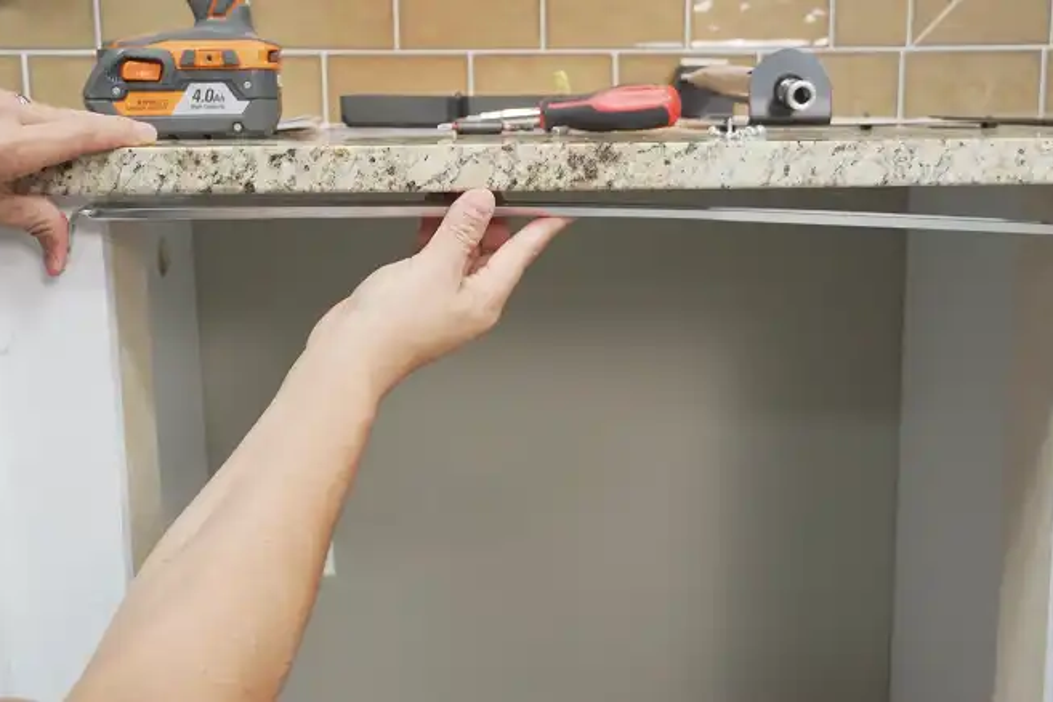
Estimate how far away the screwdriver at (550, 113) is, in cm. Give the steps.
Opposite edges: (447, 125), (680, 115)
Physical size across the view ~ 13.5 cm
Apparent size = sqrt((680 - 447)**2 + (125 - 115)**2) = 233 px
Focal length ~ 1120 px
Depth = focal length * physical size / apparent size = 1120 * 13.5 / 233 = 64.9 cm
